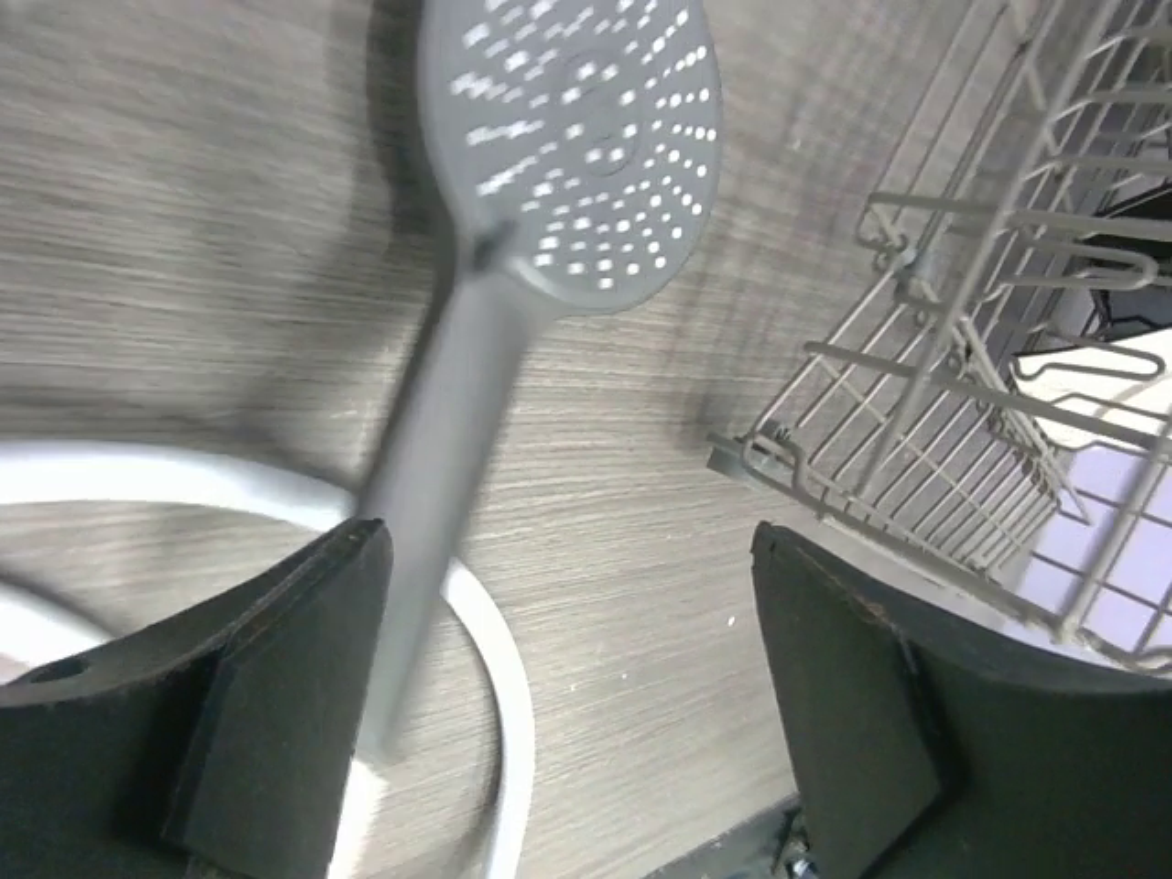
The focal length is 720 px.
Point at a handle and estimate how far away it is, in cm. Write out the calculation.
Position in the image: (482, 321)
Edges: (363, 488), (465, 524)
Span in pixels = √((465 − 363)² + (524 − 488)²) = 108 px
Actual span ≈ 2.9 cm
Depth = focal length × actual span ÷ span in pixels = 720 × 2.9 ÷ 108 = 19.3 cm
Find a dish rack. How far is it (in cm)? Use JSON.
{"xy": [912, 486], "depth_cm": 48.6}
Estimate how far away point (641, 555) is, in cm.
33.8
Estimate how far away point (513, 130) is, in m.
0.191
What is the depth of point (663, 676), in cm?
38.7
